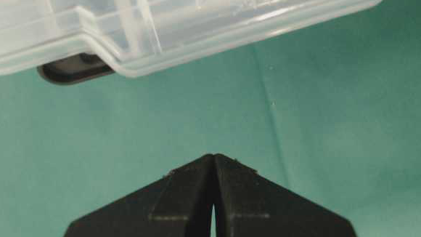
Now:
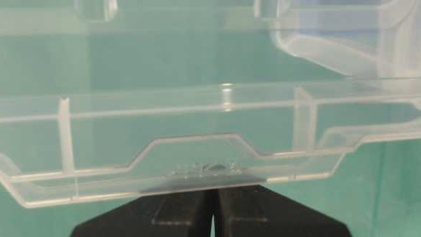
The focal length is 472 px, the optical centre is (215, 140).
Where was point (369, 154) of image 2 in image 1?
[249, 136]
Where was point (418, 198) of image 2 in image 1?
[345, 177]
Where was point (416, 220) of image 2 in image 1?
[354, 208]
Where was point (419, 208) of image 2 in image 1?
[353, 190]
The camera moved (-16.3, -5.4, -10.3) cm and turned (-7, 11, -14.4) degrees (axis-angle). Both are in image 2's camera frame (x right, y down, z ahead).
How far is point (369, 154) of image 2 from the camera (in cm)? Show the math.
Match in image 1: (249, 136)
Lens distortion: small
With the camera's turn undone = (249, 136) rotated by (7, -11, 14.4) degrees = (166, 76)
Disparity in x = 166 - 369 = -203 px
Pixels from centre = 166 - 215 = -49 px
Depth = (focal length × move right - pixels from centre × move ahead) / disparity = (472 × (-16.3) - (-49) × (-10.3)) / (-203) = (-7693.6 - 504.7) / (-203) = -8198.3 / (-203) = 40.4 cm
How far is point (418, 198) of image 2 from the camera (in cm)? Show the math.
Match in image 1: (345, 177)
Lens distortion: small
With the camera's turn undone = (345, 177) rotated by (7, -11, 14.4) degrees = (246, 138)
Disparity in x = 246 - 418 = -172 px
Pixels from centre = 246 - 215 = 31 px
Depth = (focal length × move right - pixels from centre × move ahead) / disparity = (472 × (-16.3) - 31 × (-10.3)) / (-172) = (-7693.6 - (-319.3)) / (-172) = -7374.3 / (-172) = 42.9 cm
